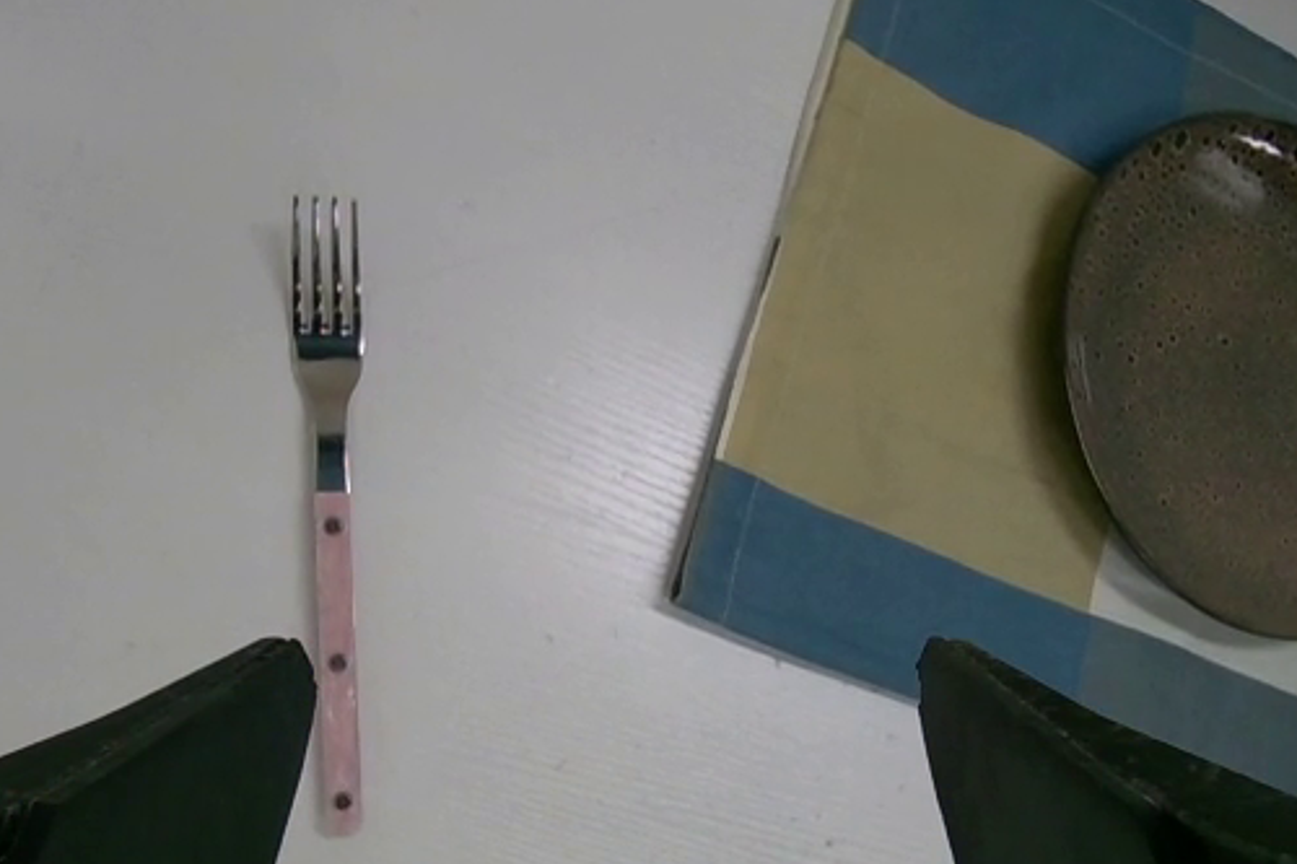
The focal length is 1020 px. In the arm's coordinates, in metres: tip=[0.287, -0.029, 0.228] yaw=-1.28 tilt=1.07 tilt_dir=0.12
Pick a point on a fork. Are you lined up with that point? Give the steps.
Fork: pixel (325, 320)
Where the gripper would land if it went straight down: (457, 687)
Gap right in the image ≈ -0.049 m
Gap up in the image ≈ 0.126 m
Image right, in the arm's axes = (cos(yaw), sin(yaw)) = (cos(-1.28), sin(-1.28)) = (0.287, -0.958)
Image up, in the arm's axes = (-sin(yaw), cos(yaw)) = (0.958, 0.287)
Move = gap right * image right + gap up * image up = -0.049 * (0.287, -0.958) + 0.126 * (0.958, 0.287) = (0.107, 0.083) m
Goal = tip + move = (0.287, -0.029) + (0.107, 0.083) = (0.394, 0.054) m
Length of the move = sqrt(0.107^2 + 0.083^2) = 0.135 m
Lined up (within 0.02 m)? 0.135 >= 0.02, so no
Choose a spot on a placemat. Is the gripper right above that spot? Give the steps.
Placemat: pixel (896, 496)
Where the gripper would land if it went straight down: (457, 687)
Gap right in the image ≈ 0.173 m
Gap up in the image ≈ 0.075 m
Image right, in the arm's axes = (cos(yaw), sin(yaw)) = (cos(-1.28), sin(-1.28)) = (0.287, -0.958)
Image up, in the arm's axes = (-sin(yaw), cos(yaw)) = (0.958, 0.287)
Move = gap right * image right + gap up * image up = 0.173 * (0.287, -0.958) + 0.075 * (0.958, 0.287) = (0.122, -0.144) m
Goal = tip + move = (0.287, -0.029) + (0.122, -0.144) = (0.409, -0.173) m
Length of the move = sqrt(0.122^2 + (-0.144)^2) = 0.189 m
Lined up (within 0.02 m)? 0.189 >= 0.02, so no
